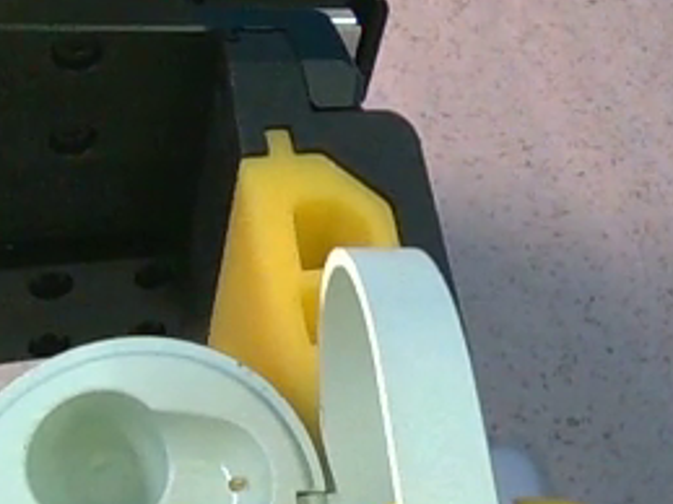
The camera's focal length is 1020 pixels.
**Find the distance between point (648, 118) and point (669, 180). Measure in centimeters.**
4.1

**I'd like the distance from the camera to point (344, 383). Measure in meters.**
0.110

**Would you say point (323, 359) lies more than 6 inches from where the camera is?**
No.

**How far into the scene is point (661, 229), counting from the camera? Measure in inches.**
18.3

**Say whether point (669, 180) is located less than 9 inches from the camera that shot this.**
No.

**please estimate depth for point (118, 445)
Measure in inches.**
4.4

